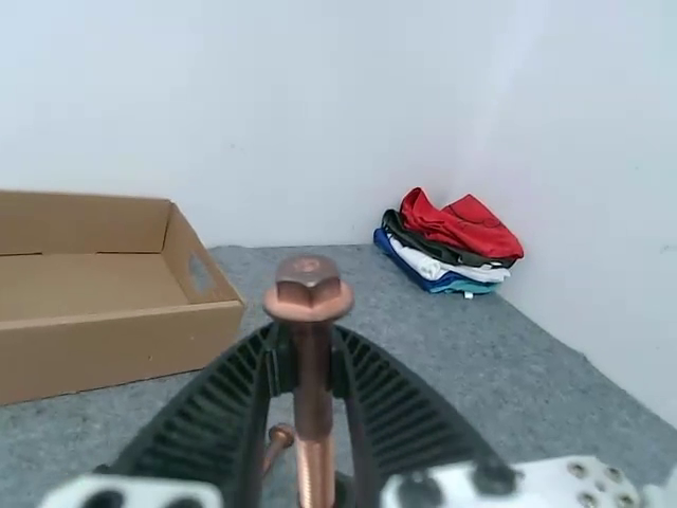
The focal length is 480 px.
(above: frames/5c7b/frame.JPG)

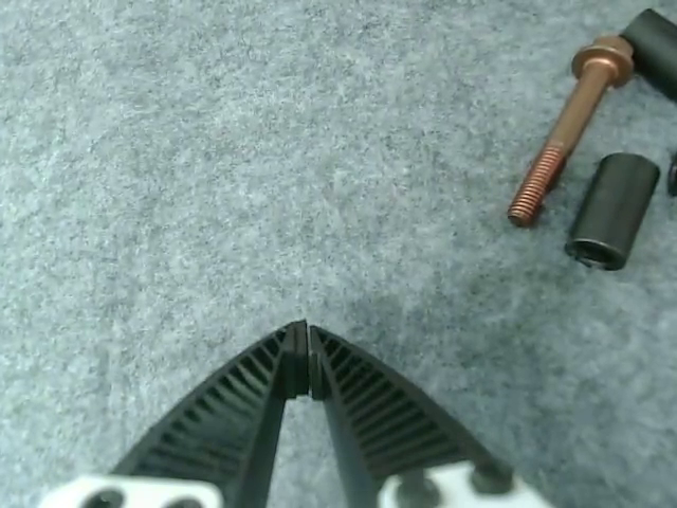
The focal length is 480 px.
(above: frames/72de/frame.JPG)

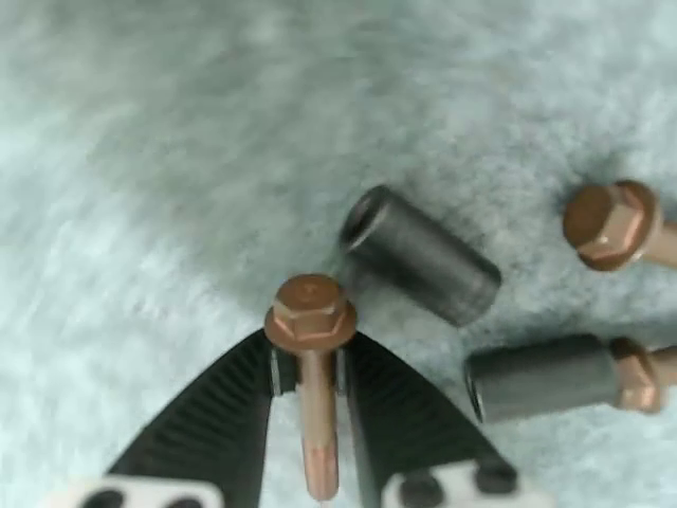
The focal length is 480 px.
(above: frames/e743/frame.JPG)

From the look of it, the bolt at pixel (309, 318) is 0.101m from the camera.
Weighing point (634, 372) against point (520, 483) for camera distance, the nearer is point (520, 483).
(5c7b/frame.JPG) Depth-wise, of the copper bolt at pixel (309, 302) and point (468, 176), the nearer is the copper bolt at pixel (309, 302).
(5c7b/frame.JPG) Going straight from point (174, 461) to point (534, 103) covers 0.753m.
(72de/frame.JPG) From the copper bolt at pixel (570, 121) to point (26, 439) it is 0.220m.
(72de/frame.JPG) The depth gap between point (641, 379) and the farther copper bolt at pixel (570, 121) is 0.023m.
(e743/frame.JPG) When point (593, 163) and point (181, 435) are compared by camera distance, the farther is point (593, 163).
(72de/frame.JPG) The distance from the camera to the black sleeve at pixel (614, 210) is 0.147m.
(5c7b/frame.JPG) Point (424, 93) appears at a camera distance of 0.684m.
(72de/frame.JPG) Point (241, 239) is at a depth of 0.182m.
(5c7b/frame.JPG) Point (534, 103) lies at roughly 0.712m from the camera.
